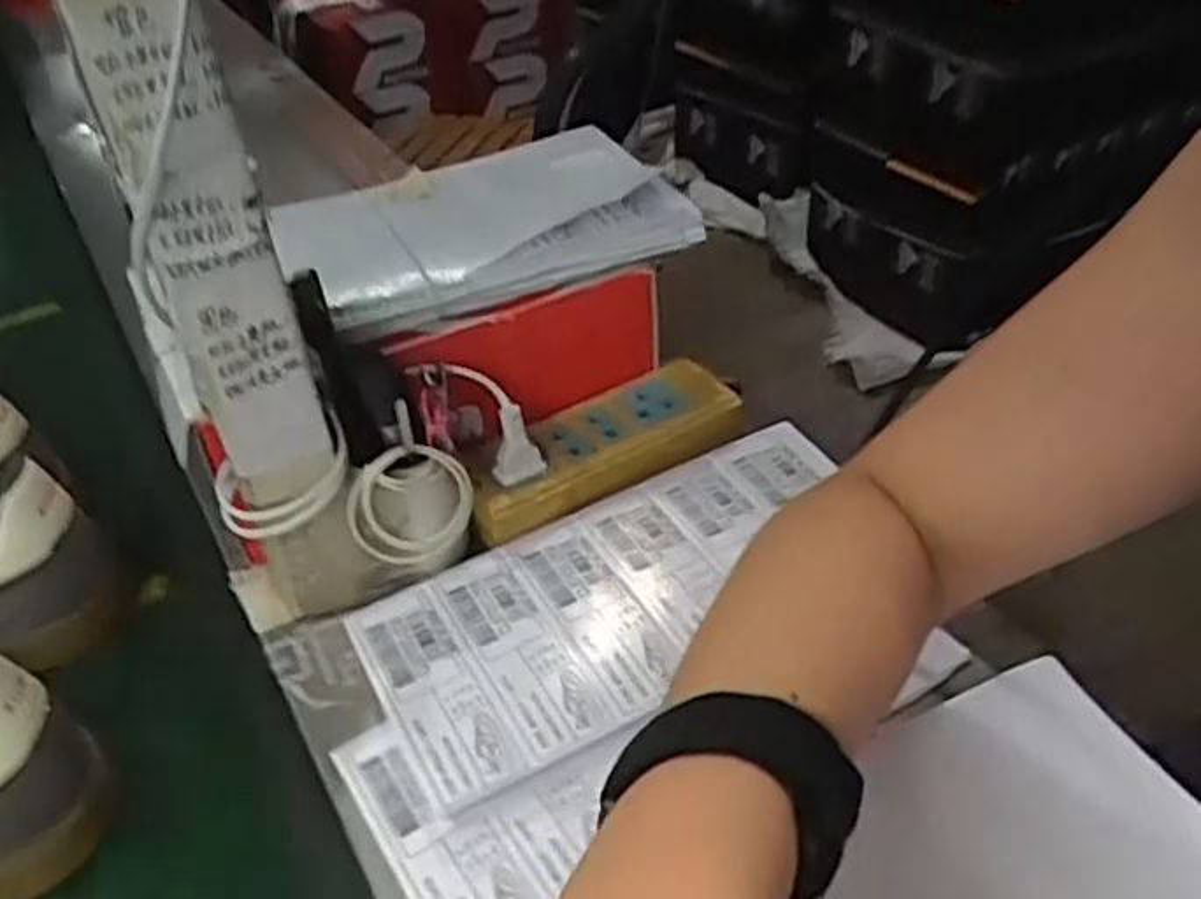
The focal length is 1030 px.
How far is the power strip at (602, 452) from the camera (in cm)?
52.7
